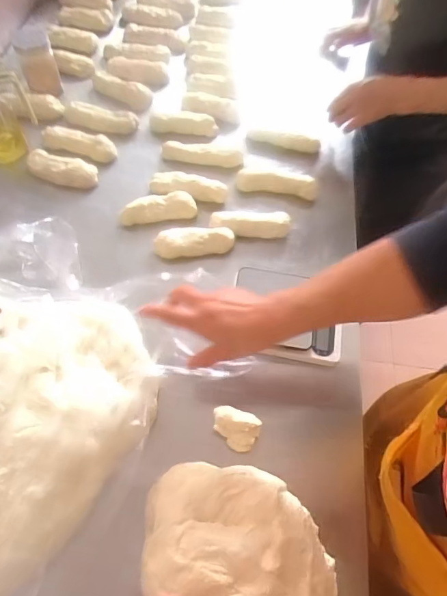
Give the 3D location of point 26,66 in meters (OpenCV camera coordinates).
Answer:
(-0.401, -0.472, 0.848)

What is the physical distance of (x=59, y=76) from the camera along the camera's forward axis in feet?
2.968

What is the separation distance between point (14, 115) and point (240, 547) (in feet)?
2.641

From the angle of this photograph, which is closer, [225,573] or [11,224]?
[225,573]

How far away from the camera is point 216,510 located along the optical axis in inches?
18.33

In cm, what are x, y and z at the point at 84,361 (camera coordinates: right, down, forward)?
(-17.9, 8.1, 53.4)

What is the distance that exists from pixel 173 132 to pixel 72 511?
0.694m

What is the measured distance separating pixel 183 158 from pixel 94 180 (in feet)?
0.565

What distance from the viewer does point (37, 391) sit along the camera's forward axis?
49.2 cm

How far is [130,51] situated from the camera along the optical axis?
37.75 inches

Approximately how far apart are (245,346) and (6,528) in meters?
0.316

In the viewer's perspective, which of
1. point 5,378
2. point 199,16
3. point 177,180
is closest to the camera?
point 5,378

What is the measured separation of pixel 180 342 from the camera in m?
0.570

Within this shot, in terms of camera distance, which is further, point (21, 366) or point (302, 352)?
point (302, 352)

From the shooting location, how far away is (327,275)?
453 mm

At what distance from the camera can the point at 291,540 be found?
0.458m

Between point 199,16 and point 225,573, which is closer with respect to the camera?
point 225,573

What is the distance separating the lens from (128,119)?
0.831 metres

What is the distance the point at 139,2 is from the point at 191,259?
2.673 ft

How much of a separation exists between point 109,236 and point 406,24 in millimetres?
621

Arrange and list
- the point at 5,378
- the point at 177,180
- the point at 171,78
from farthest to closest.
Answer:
the point at 171,78 > the point at 177,180 > the point at 5,378

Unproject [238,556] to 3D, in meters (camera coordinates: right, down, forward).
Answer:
(0.015, 0.273, 0.438)

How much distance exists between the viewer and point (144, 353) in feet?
1.899
